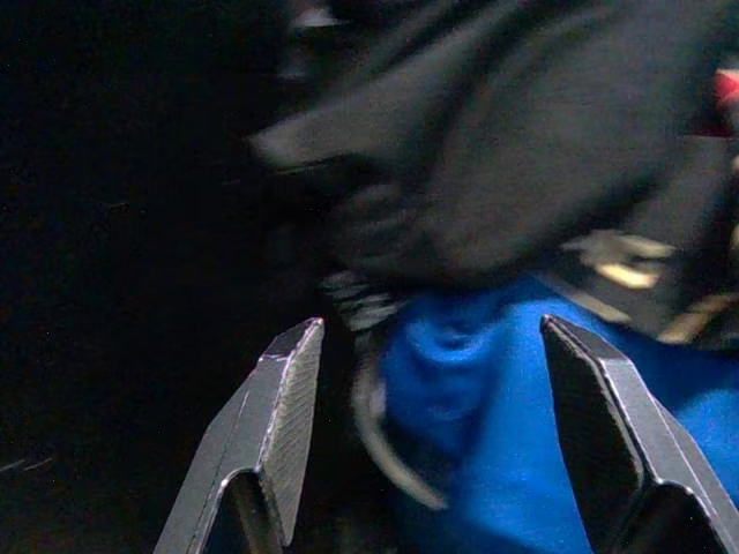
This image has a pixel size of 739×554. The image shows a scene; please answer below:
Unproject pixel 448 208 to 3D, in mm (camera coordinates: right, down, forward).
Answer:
(28, -26, 179)

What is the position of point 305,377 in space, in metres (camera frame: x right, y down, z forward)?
(-0.014, 0.020, 0.094)

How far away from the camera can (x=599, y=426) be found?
8.1 centimetres

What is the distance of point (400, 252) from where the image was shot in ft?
0.626

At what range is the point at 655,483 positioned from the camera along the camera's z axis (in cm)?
6.7

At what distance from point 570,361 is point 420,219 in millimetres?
102

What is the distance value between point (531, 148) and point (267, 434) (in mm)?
141

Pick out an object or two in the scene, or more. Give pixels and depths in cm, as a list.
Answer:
- blue garment (486,392): 18.1 cm

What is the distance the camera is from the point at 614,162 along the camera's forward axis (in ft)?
0.534

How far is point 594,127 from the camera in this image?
16.6cm

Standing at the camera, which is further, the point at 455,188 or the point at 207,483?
the point at 455,188

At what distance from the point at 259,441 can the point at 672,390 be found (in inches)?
6.96

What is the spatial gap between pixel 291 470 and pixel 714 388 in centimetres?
17.9

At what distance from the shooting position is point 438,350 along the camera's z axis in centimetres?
18.7

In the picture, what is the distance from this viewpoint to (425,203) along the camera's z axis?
0.185m

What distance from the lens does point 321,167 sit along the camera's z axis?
19.3 cm

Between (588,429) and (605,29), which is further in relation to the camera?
(605,29)
